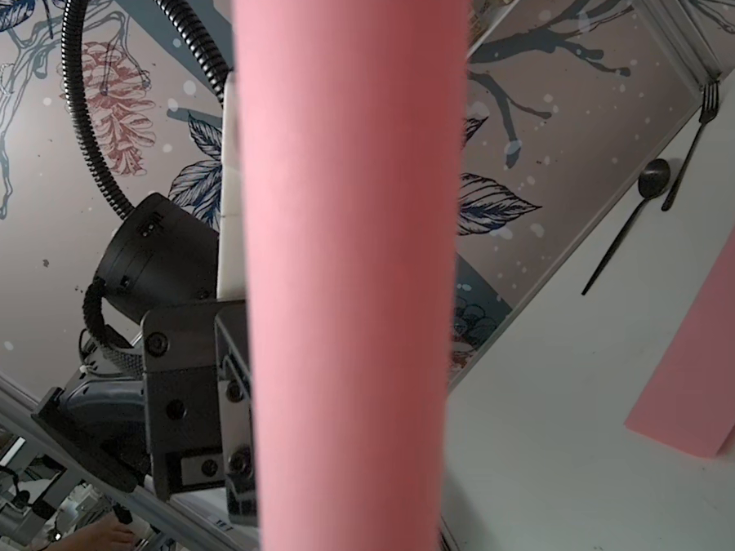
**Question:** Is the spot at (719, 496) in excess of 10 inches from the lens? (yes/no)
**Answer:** yes

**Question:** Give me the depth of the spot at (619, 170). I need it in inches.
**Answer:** 35.1

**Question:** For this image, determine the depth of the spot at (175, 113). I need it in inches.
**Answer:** 27.9

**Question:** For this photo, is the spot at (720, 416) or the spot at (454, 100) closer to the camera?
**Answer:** spot at (454, 100)

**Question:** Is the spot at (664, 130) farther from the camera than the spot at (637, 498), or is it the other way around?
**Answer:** spot at (664, 130)

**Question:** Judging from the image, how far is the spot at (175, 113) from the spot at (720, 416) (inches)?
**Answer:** 26.9

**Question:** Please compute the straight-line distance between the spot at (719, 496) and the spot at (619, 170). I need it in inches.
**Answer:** 20.9

